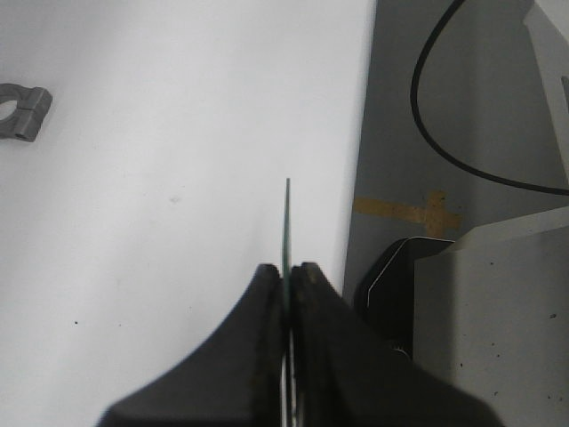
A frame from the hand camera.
- the spot at (193,364) camera range (m): 0.071
- the spot at (480,44) z-depth (m): 1.298
- the spot at (277,134) camera range (m): 0.296
- depth offset the spot at (124,63) relative to the spot at (380,385) (m): 0.259
- the spot at (121,43) depth value (m): 0.331
- camera-to-spot at (169,330) distance (m): 0.246
